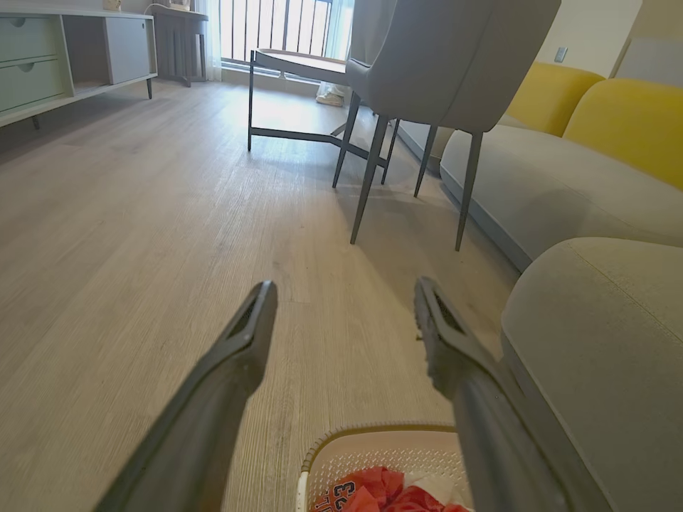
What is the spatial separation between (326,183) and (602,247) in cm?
119.8

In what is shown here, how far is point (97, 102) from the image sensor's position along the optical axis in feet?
7.369

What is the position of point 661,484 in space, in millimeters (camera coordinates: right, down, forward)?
(389, 280, 397)

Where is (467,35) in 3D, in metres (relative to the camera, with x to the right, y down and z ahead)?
(0.311, -0.547, 0.826)

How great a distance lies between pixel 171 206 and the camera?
124.5 cm

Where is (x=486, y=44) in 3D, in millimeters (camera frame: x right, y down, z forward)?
(364, -534, 838)

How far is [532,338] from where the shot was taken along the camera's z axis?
25.60 inches

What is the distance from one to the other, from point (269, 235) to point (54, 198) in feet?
2.434

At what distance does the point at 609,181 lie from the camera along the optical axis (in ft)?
3.214

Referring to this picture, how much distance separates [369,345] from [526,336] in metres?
0.332

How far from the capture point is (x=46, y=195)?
119.4 cm

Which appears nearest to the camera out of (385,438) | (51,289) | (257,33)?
(385,438)

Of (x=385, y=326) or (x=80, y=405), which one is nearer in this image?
(x=80, y=405)

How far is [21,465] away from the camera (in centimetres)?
51.3

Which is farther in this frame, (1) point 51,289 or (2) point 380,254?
(2) point 380,254

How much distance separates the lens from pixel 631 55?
1.817 m

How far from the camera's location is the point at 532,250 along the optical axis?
41.69 inches

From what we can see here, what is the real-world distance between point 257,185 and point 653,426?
141.8 cm

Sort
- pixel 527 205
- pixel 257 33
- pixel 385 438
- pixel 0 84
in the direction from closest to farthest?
pixel 385 438
pixel 527 205
pixel 0 84
pixel 257 33

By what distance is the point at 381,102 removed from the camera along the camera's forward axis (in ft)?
3.268

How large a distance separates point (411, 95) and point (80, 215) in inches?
42.81

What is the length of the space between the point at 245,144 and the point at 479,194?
1.293 m

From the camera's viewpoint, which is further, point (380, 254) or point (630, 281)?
point (380, 254)
